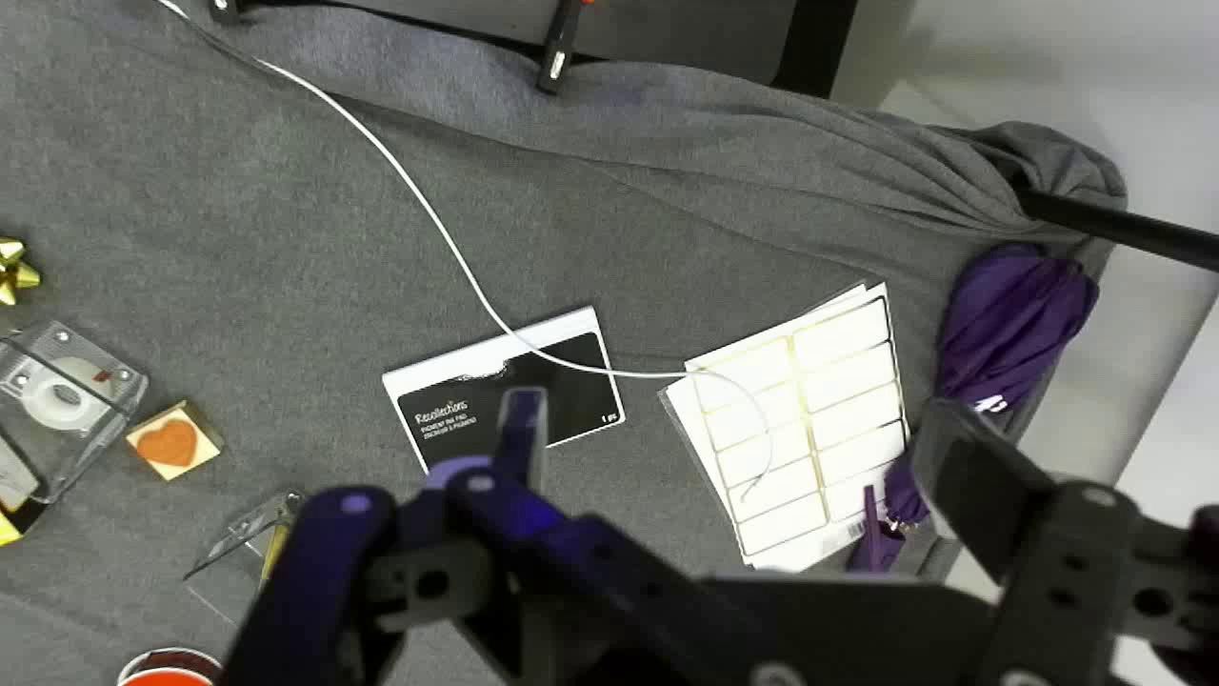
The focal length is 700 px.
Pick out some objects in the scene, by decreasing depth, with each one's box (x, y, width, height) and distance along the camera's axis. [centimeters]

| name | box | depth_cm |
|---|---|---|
| purple umbrella | [850, 244, 249, 327] | 66.5 |
| clear plastic box | [183, 490, 123, 136] | 66.5 |
| orange heart box | [127, 400, 96, 80] | 58.2 |
| clear plastic box | [0, 321, 148, 182] | 55.2 |

